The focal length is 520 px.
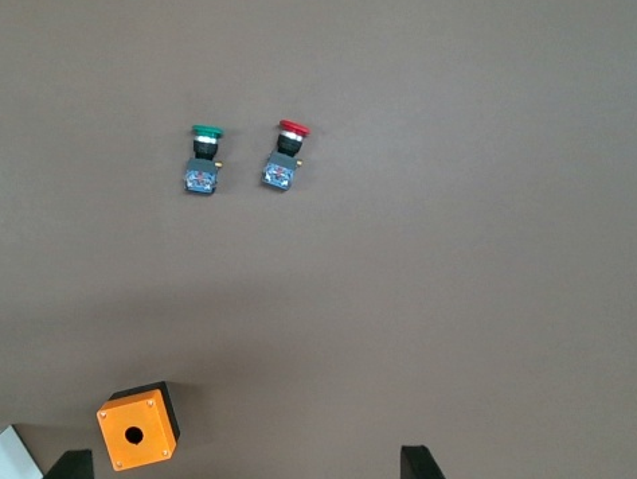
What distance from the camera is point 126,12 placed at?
2.032ft

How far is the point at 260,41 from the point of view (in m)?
0.634

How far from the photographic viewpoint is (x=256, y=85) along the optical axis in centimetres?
63.7

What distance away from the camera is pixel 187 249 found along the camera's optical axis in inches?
25.37

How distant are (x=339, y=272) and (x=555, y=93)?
0.343 metres

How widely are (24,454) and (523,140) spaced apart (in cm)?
75.0

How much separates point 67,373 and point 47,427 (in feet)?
0.261

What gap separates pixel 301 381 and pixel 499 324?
26.5 cm

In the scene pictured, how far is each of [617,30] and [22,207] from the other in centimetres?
76.1

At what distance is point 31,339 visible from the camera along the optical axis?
2.090ft

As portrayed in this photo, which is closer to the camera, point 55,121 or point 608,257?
point 55,121

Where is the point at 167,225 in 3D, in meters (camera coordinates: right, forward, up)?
(-0.189, 0.641, 0.017)

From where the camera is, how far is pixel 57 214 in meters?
0.630

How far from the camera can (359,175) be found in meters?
0.654

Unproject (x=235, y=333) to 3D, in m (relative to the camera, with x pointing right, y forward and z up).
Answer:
(-0.106, 0.656, -0.120)

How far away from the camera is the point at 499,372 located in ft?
2.243

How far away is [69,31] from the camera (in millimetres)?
616

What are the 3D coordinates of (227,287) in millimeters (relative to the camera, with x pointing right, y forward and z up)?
(-115, 651, -61)

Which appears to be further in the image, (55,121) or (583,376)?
(583,376)

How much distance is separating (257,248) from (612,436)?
1.747 feet
